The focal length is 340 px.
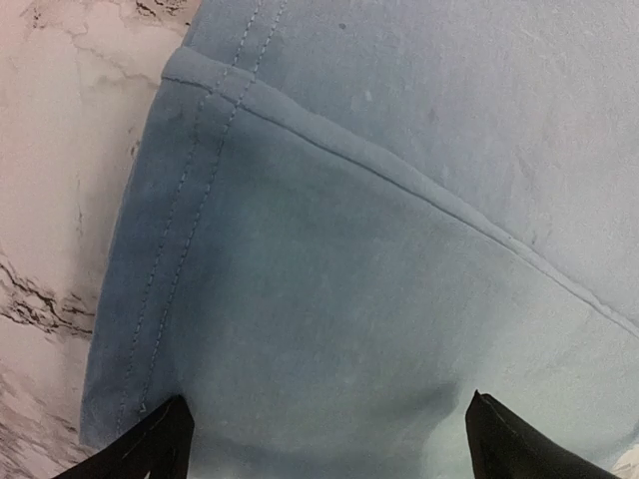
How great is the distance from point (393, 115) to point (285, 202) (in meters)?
0.04

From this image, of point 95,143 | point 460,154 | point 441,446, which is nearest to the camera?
point 95,143

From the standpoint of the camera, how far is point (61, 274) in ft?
0.27

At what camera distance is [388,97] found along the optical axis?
0.09 metres

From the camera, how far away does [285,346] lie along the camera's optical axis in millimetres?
98

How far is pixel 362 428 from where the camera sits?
109 millimetres

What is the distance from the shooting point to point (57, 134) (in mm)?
75

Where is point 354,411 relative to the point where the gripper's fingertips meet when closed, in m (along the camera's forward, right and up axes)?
(0.014, 0.009, -0.004)

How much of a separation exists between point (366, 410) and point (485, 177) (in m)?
0.09

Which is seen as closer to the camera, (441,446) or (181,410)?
(181,410)

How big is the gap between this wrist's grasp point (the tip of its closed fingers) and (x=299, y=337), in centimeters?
2.8

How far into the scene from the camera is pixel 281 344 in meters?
0.10

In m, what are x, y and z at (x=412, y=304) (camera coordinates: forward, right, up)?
(0.103, 0.028, -0.019)

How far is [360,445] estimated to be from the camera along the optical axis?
11.0 centimetres

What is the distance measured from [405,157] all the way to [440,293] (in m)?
0.04

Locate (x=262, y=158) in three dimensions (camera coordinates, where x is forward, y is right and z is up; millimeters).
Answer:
(87, -17, 24)

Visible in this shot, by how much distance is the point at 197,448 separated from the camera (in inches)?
3.88

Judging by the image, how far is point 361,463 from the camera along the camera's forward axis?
11.3 centimetres

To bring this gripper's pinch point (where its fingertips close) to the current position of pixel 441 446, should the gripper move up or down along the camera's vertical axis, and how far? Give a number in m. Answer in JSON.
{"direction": "down", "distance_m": 0.031}

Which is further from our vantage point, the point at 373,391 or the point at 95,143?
the point at 373,391

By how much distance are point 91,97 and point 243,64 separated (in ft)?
0.15

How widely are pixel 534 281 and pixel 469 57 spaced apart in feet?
0.28

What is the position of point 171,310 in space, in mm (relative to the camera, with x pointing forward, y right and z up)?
(90, -45, -19)

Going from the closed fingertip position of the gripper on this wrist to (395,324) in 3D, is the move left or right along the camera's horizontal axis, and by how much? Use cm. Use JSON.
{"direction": "right", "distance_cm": 2.1}

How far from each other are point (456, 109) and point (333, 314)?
7.5 cm

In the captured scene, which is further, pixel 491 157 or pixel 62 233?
pixel 491 157

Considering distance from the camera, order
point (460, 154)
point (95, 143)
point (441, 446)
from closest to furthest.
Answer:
point (95, 143)
point (460, 154)
point (441, 446)
